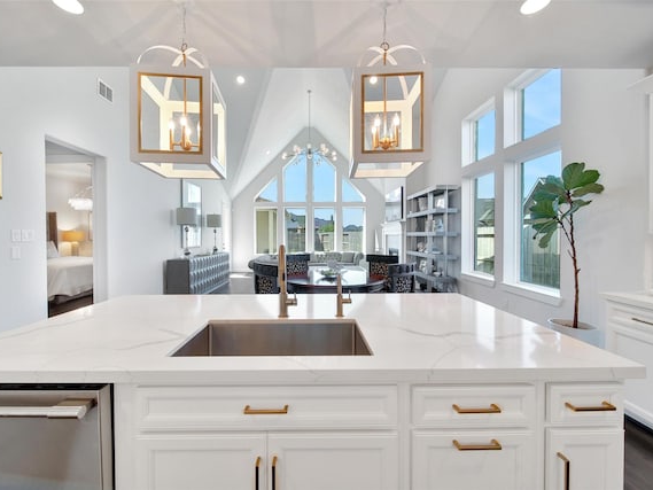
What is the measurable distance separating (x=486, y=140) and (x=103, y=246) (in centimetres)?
522

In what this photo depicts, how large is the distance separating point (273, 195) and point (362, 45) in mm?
8408

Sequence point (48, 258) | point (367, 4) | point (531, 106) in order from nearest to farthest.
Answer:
point (367, 4), point (531, 106), point (48, 258)

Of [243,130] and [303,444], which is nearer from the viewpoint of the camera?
[303,444]

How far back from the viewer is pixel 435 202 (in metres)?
5.76

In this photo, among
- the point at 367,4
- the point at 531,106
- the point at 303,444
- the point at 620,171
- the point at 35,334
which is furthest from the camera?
the point at 531,106

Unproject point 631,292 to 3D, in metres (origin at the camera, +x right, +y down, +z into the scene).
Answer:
(2.14, 0.33, 2.36)

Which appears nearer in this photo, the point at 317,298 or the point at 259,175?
the point at 317,298

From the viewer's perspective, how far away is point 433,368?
0.95 meters

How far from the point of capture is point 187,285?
18.0 ft

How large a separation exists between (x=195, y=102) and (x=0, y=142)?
2528mm

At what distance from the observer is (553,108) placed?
10.9 feet

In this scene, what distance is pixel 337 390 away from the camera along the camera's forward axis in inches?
37.1

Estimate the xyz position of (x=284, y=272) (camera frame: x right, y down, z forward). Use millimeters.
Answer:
(-206, 132, 1545)

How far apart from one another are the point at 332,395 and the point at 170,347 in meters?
0.59

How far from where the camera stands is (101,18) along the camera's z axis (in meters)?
1.81

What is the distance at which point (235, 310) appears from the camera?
64.8 inches

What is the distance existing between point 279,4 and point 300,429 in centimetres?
205

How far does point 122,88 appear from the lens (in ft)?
13.8

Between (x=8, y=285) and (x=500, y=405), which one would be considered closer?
(x=500, y=405)

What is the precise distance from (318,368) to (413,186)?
6850 millimetres

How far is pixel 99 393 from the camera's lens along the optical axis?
2.91 feet

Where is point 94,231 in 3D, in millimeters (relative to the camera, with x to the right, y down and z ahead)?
(-2808, -166, 3812)
